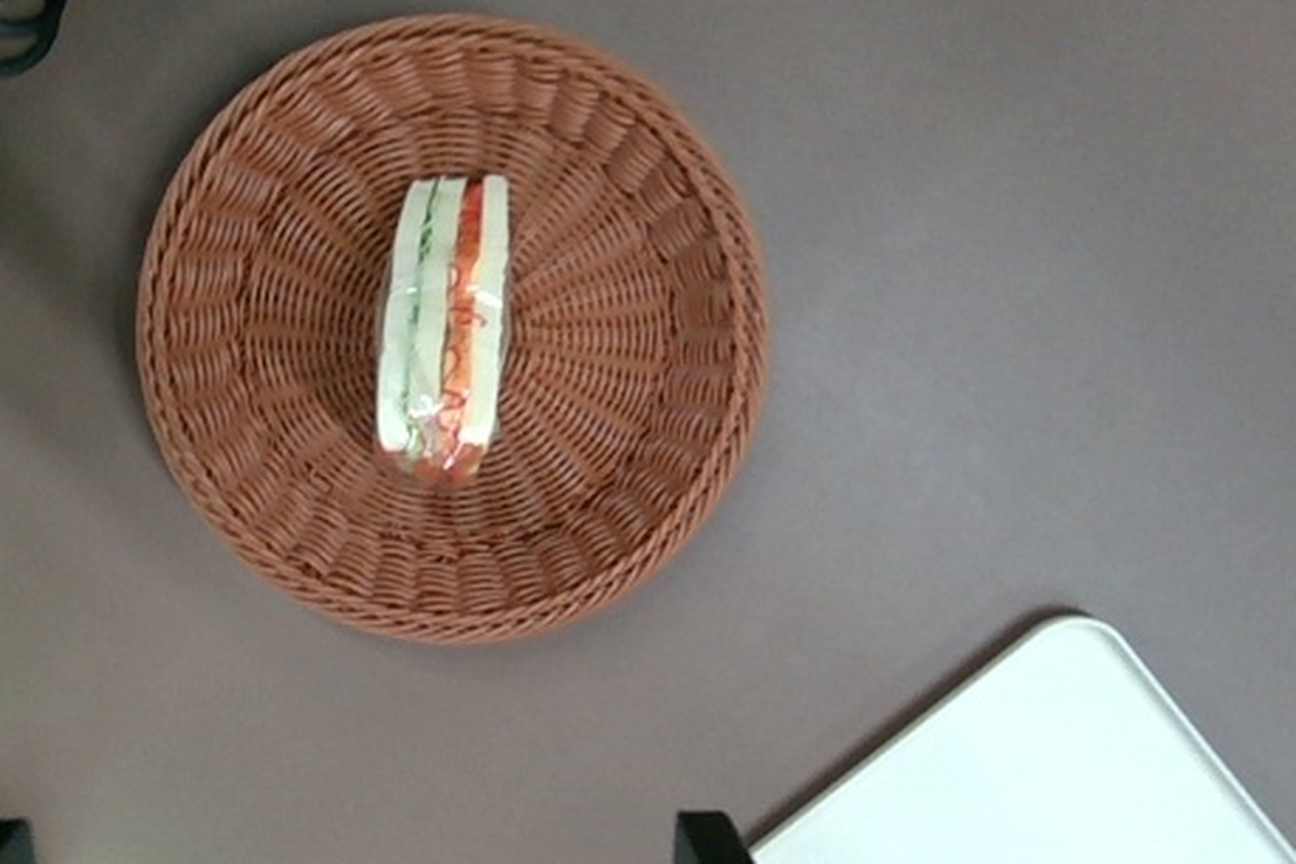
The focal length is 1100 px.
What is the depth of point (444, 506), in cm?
57.6
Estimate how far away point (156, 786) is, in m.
0.624
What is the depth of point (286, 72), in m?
0.486
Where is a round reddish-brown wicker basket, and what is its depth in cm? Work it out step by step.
Location: (636, 297)
Opposite edges: (230, 105), (676, 550)
Size in the image = √((676 - 230)² + (550 - 105)²) = 630 px
Real size ≈ 29.2 cm
Depth = focal length · real size / size in the image = 1100 · 29.2 / 630 = 51.0 cm
